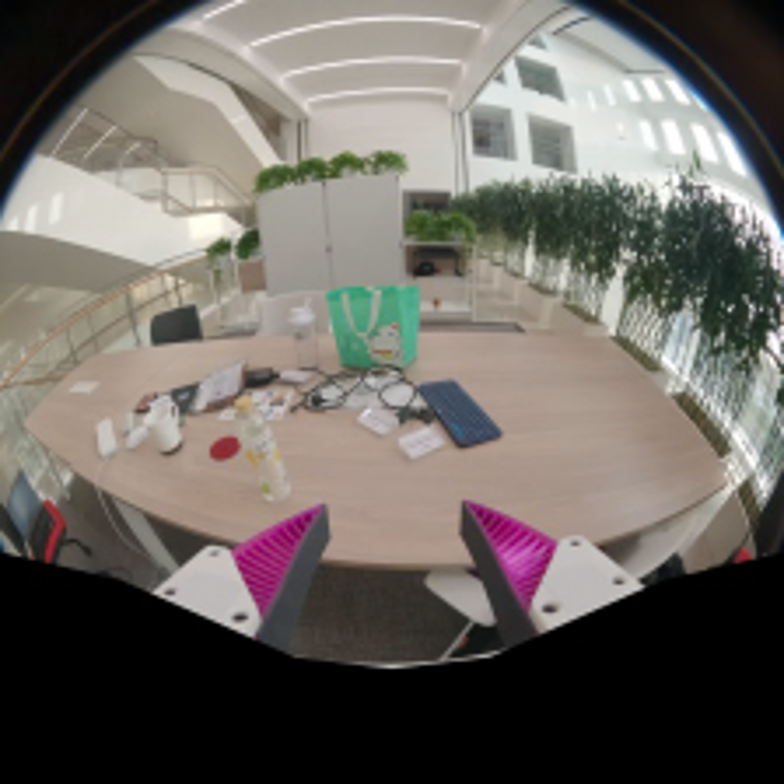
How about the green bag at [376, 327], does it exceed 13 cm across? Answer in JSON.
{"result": true}

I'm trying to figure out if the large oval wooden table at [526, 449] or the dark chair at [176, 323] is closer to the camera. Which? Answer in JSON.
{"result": "large oval wooden table"}

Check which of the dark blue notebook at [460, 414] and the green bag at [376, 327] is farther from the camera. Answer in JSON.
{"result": "green bag"}

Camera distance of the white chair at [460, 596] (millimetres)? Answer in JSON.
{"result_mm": 415}

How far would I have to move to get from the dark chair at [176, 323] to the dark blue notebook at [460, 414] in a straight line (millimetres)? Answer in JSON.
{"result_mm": 1942}

